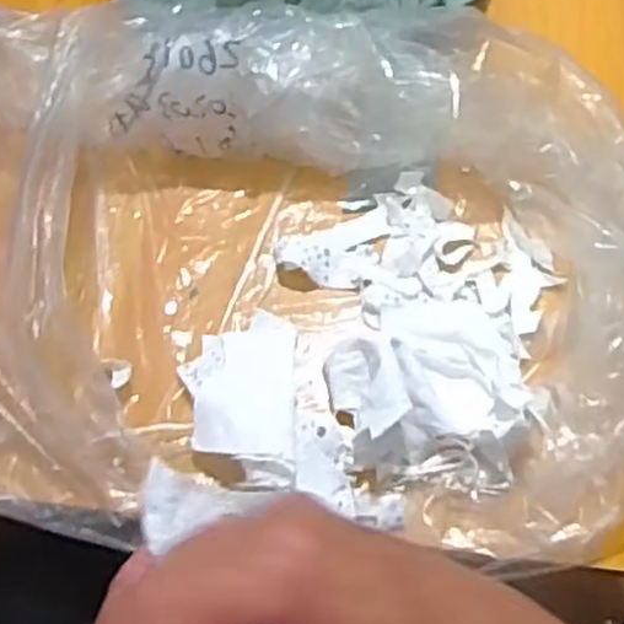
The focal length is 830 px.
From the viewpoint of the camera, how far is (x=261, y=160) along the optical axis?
609 millimetres

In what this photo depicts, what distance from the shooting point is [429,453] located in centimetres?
49.7

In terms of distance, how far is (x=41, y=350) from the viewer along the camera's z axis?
47.3 centimetres

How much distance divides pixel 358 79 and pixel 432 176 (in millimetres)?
98

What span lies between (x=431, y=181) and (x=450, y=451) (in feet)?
0.670

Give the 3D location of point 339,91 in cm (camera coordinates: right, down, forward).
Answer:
(1.9, -15.4, 56.1)

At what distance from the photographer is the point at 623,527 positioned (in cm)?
47.5

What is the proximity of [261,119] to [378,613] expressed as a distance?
1.241 ft

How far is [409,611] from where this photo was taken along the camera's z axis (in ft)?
0.876

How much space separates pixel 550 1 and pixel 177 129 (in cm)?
34.3

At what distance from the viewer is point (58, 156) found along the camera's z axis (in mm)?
496

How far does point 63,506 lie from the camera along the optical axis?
488mm

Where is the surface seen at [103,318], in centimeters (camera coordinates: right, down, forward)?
(-13.4, 0.1, 55.0)

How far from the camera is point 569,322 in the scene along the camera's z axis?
1.712 feet

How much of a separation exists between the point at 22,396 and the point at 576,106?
1.291 feet

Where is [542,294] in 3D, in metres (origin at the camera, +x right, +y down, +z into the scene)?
(0.150, -0.014, 0.542)

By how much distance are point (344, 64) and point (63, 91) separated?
0.611 ft

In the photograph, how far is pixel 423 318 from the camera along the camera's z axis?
0.532 metres
